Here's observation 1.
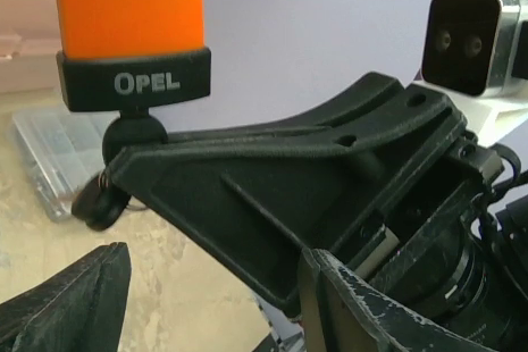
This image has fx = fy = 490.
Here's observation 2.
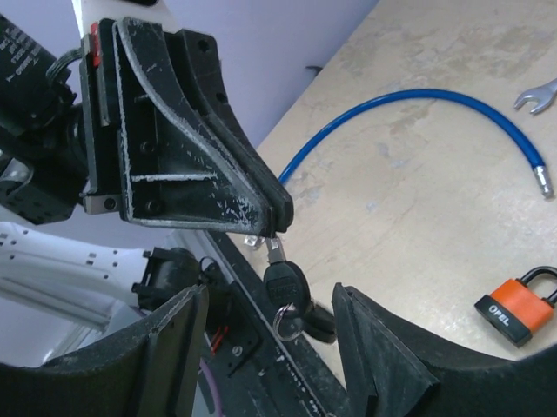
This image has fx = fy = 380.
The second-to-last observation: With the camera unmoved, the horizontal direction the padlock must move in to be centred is right.
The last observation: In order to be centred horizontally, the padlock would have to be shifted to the left.
